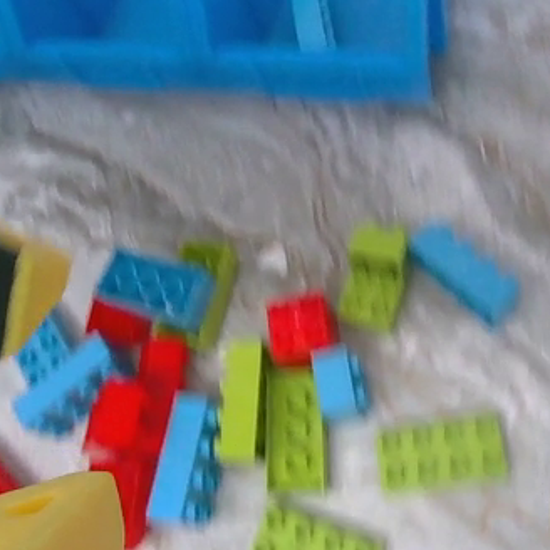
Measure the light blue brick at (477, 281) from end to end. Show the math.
Physical span ≈ 6.6 cm
Endpoints: (417, 232), (513, 311)
Span in pixels = sqrt((513 - 417)^2 + (311 - 232)^2) = 124 px
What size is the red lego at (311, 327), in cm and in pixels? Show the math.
Physical span ≈ 3.7 cm
Endpoints: (268, 338), (335, 322)
Span in pixels = sqrt((335 - 268)^2 + (338 - 322)^2) = 69 px
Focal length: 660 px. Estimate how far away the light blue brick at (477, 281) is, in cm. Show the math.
Distance from the camera = focal length * physical span / span in pixels = 660 * 6.6 / 124 = 35.1 cm
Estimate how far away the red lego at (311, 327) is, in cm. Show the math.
Distance from the camera = focal length * physical span / span in pixels = 660 * 3.7 / 69 = 35.4 cm
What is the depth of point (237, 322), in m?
0.401
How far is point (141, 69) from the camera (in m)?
0.455
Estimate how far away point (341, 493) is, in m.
0.342
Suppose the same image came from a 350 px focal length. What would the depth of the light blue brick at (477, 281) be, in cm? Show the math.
Distance from the camera = focal length * physical span / span in pixels = 350 * 6.6 / 124 = 18.6 cm
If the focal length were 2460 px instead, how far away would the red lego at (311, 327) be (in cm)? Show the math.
Distance from the camera = focal length * physical span / span in pixels = 2460 * 3.7 / 69 = 131.9 cm
